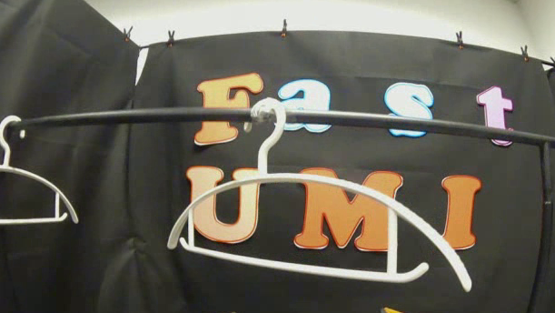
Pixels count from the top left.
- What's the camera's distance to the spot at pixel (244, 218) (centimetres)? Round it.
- The spot at pixel (244, 218) appears at a camera distance of 106 centimetres.
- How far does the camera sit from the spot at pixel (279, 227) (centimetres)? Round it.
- Looking through the camera, the spot at pixel (279, 227) is about 102 centimetres away.
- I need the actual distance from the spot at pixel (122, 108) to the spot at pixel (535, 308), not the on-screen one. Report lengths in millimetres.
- The distance from the spot at pixel (122, 108) to the spot at pixel (535, 308) is 1604 millimetres.
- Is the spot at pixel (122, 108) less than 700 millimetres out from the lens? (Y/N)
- N.
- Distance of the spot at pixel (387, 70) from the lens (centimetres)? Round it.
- The distance from the camera to the spot at pixel (387, 70) is 117 centimetres.
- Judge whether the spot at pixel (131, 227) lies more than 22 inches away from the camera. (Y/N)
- Y.
